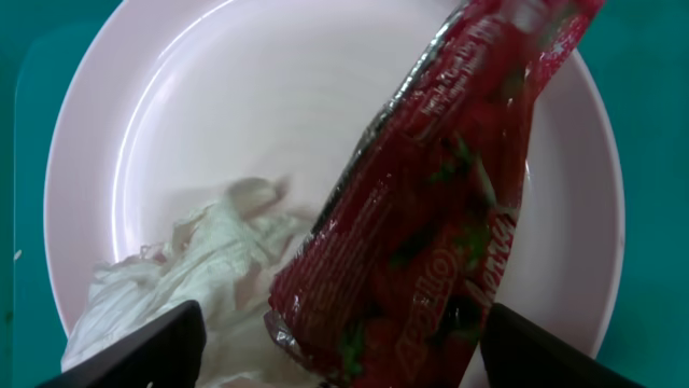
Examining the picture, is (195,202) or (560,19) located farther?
(195,202)

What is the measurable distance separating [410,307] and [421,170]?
0.035 meters

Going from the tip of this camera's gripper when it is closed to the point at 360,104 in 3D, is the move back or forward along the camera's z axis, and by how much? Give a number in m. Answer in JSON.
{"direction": "forward", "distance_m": 0.027}

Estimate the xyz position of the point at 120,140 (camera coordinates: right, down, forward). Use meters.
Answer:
(-0.089, -0.021, 0.140)

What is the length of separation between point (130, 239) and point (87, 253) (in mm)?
16

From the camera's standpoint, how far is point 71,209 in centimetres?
13.6

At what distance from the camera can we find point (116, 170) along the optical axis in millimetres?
141

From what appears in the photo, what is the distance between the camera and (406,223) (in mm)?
88

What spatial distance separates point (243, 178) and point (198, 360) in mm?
64

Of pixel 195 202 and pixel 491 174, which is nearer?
pixel 491 174

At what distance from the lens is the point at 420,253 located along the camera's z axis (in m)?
0.088

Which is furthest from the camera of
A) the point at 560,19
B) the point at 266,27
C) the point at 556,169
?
the point at 266,27

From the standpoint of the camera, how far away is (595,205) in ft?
0.299

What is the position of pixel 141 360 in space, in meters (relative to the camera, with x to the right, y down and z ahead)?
(-0.039, 0.032, 0.067)

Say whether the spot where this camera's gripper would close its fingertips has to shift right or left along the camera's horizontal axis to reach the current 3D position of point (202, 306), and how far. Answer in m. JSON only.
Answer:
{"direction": "left", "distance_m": 0.040}

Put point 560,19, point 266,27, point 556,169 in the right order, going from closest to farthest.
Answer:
1. point 560,19
2. point 556,169
3. point 266,27

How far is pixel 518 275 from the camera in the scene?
0.347 ft

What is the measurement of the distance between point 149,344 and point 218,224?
0.052m

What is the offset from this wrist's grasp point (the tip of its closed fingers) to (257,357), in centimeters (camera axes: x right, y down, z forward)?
(-2.4, 1.2, 0.5)

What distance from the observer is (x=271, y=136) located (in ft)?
0.427

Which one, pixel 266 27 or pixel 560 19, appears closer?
pixel 560 19

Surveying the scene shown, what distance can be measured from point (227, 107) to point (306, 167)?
0.040 m

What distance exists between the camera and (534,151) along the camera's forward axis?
4.04 inches

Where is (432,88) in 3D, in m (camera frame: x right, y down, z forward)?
(0.022, -0.025, 0.084)

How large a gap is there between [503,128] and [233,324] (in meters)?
0.091

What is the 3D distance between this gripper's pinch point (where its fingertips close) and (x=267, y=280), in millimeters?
29

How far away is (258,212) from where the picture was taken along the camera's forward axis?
4.95 inches
